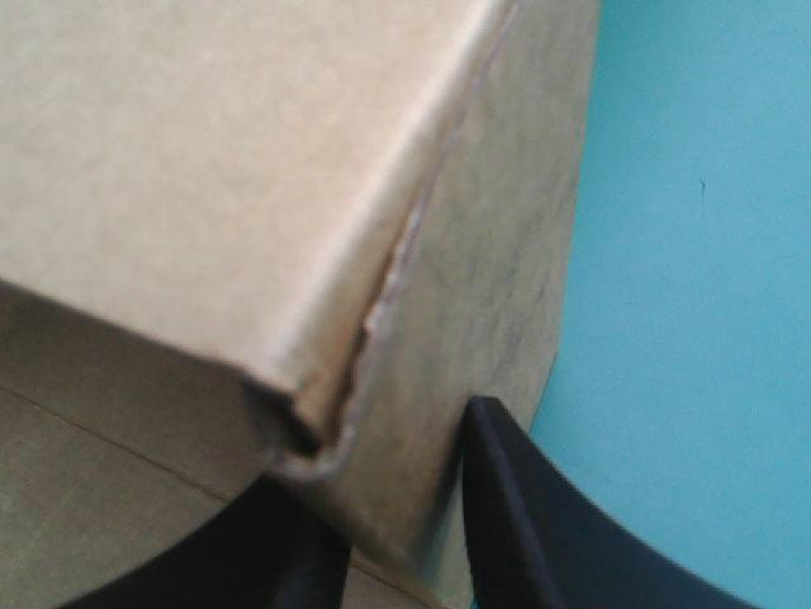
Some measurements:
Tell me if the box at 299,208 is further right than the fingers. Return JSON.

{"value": false}

